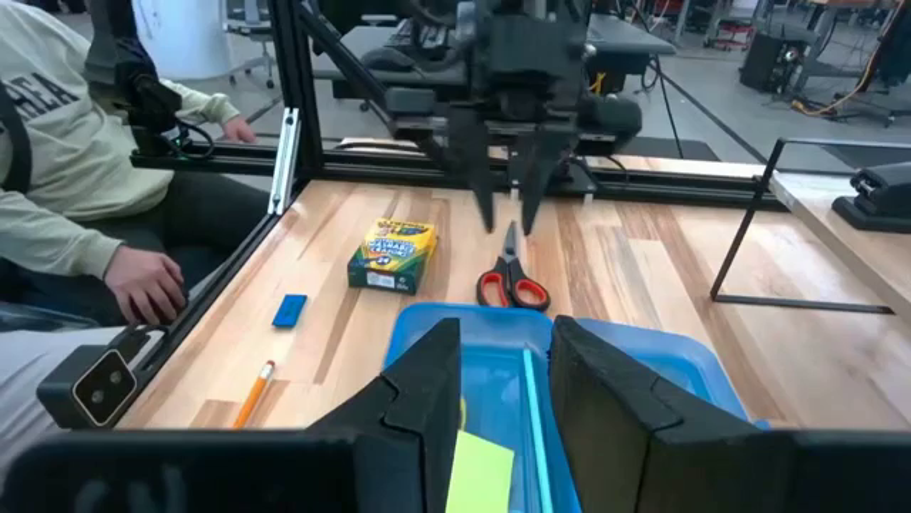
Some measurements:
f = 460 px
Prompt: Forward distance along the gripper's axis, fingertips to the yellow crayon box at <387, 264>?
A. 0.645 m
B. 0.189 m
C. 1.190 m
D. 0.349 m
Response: D.

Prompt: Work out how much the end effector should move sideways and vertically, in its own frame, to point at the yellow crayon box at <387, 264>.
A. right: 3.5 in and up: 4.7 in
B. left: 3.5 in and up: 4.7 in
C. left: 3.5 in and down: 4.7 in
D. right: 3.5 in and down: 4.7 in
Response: C.

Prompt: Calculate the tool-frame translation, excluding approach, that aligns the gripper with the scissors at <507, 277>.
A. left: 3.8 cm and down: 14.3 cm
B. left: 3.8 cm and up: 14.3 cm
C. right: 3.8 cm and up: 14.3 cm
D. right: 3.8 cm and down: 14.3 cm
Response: D.

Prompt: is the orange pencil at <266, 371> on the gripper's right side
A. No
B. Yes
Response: A.

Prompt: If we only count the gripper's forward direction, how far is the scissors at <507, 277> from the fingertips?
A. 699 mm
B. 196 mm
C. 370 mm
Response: C.

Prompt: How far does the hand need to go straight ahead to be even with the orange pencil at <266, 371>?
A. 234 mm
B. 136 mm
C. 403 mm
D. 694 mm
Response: A.

